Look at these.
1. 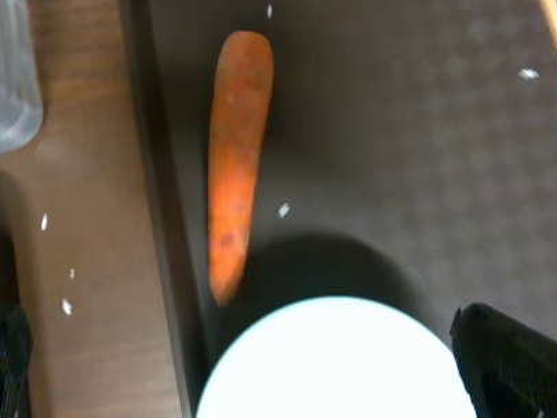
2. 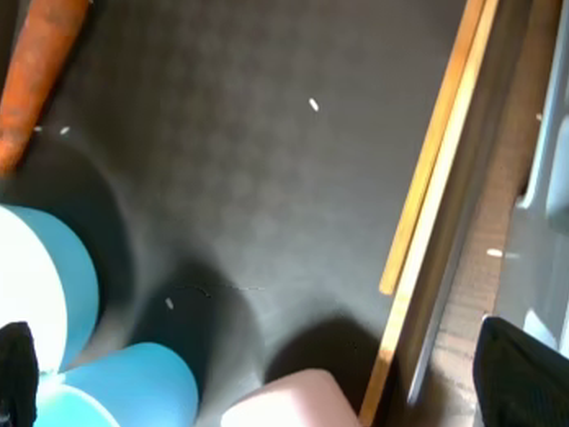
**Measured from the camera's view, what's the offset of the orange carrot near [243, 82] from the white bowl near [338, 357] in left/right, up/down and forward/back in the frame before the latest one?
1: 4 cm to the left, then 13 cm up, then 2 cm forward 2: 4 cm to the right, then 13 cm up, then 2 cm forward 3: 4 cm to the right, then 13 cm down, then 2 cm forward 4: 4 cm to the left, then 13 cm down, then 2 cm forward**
1

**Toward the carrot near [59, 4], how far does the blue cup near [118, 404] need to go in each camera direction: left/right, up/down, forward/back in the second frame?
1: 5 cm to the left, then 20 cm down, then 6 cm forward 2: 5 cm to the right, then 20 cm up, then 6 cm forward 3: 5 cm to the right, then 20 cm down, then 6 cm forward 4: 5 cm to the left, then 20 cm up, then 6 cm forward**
4

